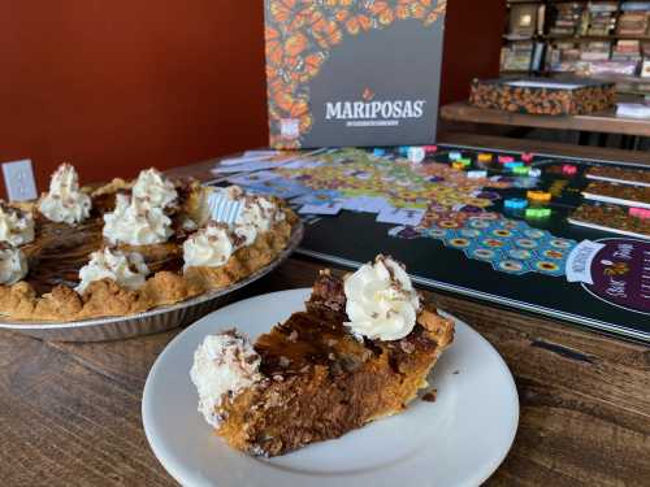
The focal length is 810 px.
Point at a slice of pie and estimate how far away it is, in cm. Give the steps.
Position in the image: (323, 362)
Endpoints: (206, 417), (437, 313)
Size in pixels = sqrt((437 - 206)**2 + (417 - 313)**2) = 253 px
True size ~ 11.4 cm
Distance from the camera = focal length * true size / size in pixels = 810 * 11.4 / 253 = 36.5 cm
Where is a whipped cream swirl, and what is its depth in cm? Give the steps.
Position in the image: (222, 370)
Endpoints: (203, 416), (239, 335)
Size in pixels = sqrt((239 - 203)**2 + (416 - 335)**2) = 89 px
True size ~ 3.8 cm
Distance from the camera = focal length * true size / size in pixels = 810 * 3.8 / 89 = 34.6 cm
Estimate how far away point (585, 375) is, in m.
0.406
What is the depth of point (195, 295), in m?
0.426
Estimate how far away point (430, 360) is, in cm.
37.4
